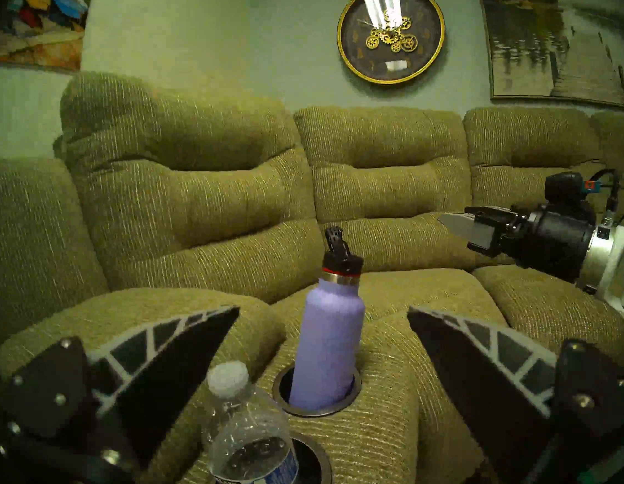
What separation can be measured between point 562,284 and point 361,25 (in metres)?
1.591

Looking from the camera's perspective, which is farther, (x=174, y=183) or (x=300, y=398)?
(x=174, y=183)

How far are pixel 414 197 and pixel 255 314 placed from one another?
0.818 m

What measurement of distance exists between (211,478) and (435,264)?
3.077 ft

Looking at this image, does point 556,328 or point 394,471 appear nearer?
point 394,471

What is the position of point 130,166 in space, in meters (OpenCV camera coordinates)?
(-0.404, -0.167, 0.560)

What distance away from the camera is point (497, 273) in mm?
840

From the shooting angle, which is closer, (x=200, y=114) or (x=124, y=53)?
(x=200, y=114)

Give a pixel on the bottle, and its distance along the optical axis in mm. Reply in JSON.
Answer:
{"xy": [247, 449], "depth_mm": 139}

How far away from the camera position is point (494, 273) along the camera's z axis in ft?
2.738

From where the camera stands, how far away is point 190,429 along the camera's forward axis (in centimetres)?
22.6

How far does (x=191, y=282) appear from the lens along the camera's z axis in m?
0.607

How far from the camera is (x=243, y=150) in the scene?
2.666 feet

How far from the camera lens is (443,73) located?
1.312 metres

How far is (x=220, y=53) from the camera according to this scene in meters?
1.399

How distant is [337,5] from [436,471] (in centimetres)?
209.3

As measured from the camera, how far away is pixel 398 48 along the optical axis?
132.5 centimetres

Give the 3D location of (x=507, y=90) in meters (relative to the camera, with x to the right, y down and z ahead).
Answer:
(1.019, -0.793, 1.189)
